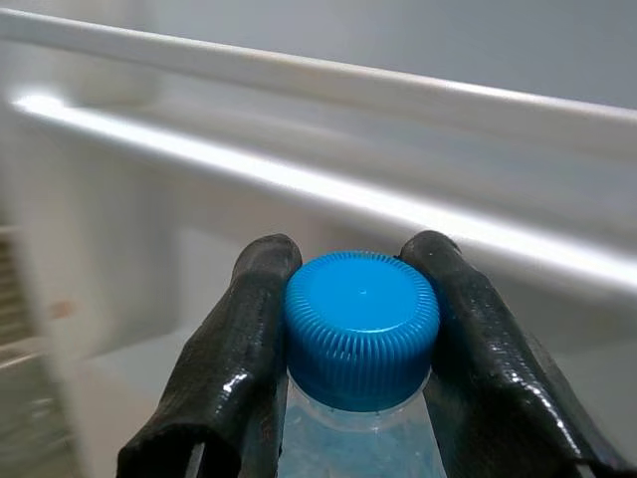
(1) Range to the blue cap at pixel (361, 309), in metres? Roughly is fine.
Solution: 0.07
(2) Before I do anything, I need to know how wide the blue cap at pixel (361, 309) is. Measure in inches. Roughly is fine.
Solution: 1
